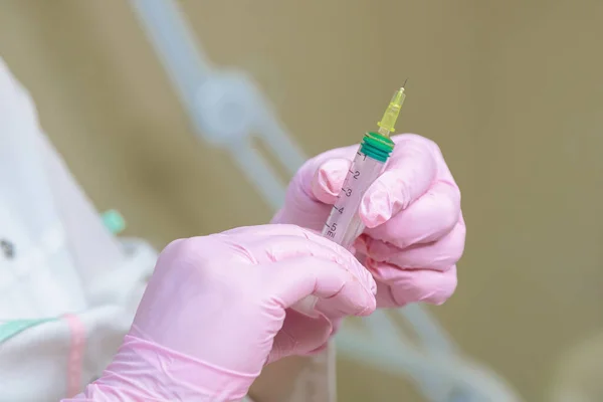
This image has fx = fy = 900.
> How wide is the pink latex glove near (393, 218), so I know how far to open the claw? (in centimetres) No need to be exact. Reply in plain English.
Measured across, the pink latex glove near (393, 218) comes to 8cm.
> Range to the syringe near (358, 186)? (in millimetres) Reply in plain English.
The depth of the syringe near (358, 186) is 395mm.
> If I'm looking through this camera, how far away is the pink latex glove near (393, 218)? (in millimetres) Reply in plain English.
From the lens, the pink latex glove near (393, 218) is about 411mm away.
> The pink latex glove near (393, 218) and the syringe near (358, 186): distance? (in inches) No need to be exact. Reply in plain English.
The segment joining the pink latex glove near (393, 218) and the syringe near (358, 186) has a length of 1in.
